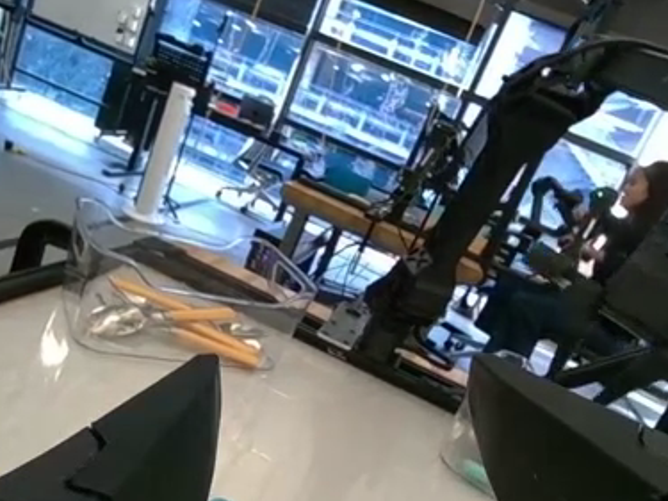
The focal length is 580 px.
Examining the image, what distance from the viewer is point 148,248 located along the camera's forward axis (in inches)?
31.21

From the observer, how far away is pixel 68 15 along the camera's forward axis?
179.54 inches

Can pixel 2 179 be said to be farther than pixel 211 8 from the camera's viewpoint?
No

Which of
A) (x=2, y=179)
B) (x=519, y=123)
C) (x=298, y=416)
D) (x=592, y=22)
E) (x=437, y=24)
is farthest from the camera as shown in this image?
(x=437, y=24)

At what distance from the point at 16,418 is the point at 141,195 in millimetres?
3251

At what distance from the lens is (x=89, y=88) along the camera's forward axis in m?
4.592

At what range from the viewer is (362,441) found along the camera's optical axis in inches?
23.08

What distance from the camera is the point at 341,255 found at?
2.899m

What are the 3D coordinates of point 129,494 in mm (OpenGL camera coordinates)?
(-22, -26, -60)

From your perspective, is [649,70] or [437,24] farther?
[437,24]

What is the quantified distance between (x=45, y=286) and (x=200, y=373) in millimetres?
604

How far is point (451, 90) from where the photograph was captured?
14.300 ft

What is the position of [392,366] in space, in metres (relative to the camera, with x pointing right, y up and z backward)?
(0.077, -0.155, -0.771)

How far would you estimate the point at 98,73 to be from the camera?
456.4cm

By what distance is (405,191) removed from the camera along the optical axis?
219.4cm

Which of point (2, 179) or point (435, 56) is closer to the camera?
point (2, 179)

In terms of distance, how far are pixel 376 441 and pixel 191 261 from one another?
386mm

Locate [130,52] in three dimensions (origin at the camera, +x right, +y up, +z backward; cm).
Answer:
(-160.8, 155.7, -451.0)

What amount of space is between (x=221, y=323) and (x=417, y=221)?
5.085 feet

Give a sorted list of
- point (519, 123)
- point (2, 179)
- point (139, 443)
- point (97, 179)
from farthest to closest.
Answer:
point (97, 179)
point (2, 179)
point (519, 123)
point (139, 443)

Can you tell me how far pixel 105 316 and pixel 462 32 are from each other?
13.721 feet

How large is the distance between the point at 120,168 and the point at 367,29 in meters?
2.115

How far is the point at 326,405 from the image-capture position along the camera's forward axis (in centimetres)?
62.6
